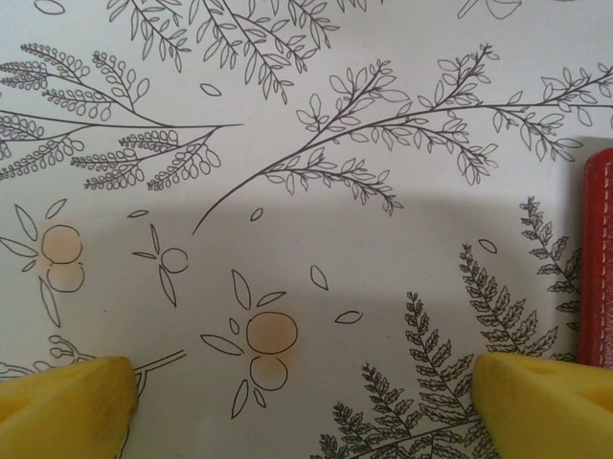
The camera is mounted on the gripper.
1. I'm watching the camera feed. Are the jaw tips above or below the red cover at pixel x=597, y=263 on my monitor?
below
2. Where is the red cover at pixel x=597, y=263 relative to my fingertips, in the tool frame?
right: 7 cm; up: 3 cm; forward: 1 cm
